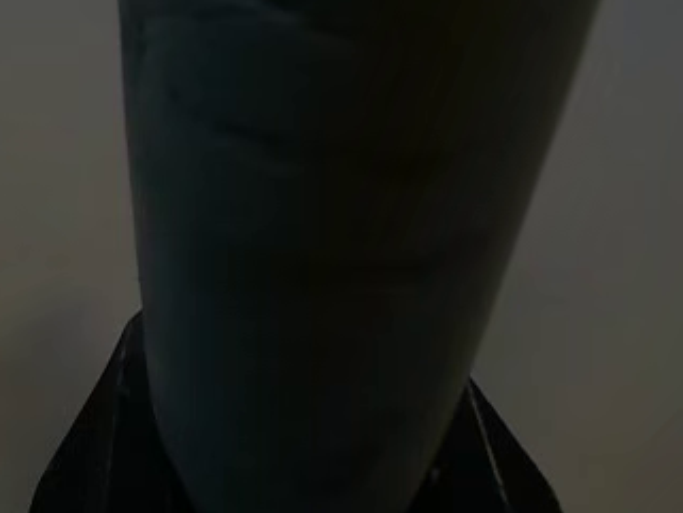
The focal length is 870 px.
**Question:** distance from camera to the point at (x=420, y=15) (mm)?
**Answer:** approx. 51mm

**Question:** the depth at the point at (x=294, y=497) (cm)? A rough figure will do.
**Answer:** approx. 6cm

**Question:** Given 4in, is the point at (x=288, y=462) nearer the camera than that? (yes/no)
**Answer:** yes

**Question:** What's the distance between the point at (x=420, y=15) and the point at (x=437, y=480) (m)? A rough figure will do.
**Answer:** approx. 0.04m

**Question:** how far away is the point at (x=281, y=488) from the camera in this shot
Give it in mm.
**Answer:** approx. 64mm

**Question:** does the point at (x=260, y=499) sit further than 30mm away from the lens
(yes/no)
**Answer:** yes

